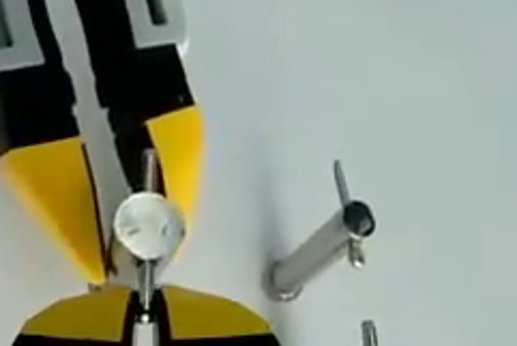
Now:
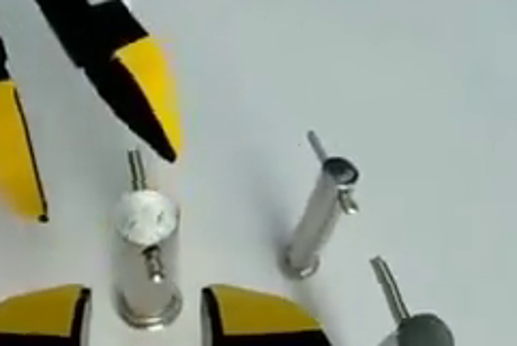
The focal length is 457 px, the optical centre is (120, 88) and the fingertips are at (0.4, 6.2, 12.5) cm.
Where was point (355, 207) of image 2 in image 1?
[361, 260]
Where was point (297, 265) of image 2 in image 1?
[280, 286]
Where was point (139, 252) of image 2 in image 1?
[134, 260]
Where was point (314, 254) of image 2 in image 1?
[301, 282]
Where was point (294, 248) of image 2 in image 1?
[283, 268]
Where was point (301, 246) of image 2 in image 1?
[291, 270]
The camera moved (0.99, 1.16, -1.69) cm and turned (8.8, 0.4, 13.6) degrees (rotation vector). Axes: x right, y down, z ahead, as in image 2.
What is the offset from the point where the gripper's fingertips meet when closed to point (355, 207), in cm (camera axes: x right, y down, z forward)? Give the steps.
Same point in image 1: (361, 260)
Lens distortion: large, but it mostly cancels out here
Corrected for the turn = (361, 260) rotated by (-8.8, -0.4, -13.6) degrees = (416, 277)
Shift in y = 277 - 207 = 70 px
Pixels from centre = 277 - 88 = 189 px
Depth = (focal length × move down - pixels from centre × move ahead) / shift = (457 × 1.16 - 189 × (-1.69)) / 70 = (530.12 - (-319.41)) / 70 = 849.53 / 70 = 12.1 cm
Right of the camera ≈ 7.0 cm
Down from the camera ≈ 3.6 cm
From the fingertips = (right, down, depth) - fingertips = (7.0, 3.6, 12.1) - (0.4, 6.2, 12.5) = (6.6, -2.6, -0.4) cm
Between the fingers? no
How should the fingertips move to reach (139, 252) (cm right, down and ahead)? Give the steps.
Same point in image 1: (134, 260)
Lens distortion: small
Corrected for the turn = (134, 260) rotated by (-8.8, -0.4, -13.6) degrees = (183, 336)
Shift in y = 336 - 252 = 84 px
Pixels from centre = 336 - 88 = 248 px
Depth = (focal length × move down - pixels from centre × move ahead) / shift = (457 × 1.16 - 248 × (-1.69)) / 84 = (530.12 - (-419.12)) / 84 = 949.24 / 84 = 11.3 cm
Right of the camera ≈ 0.5 cm
Down from the camera ≈ 4.3 cm
From the fingertips = (right, down, depth) - fingertips = (0.5, 4.3, 11.3) - (0.4, 6.2, 12.5) = (0.1, -1.9, -1.2) cm
Between the fingers? no
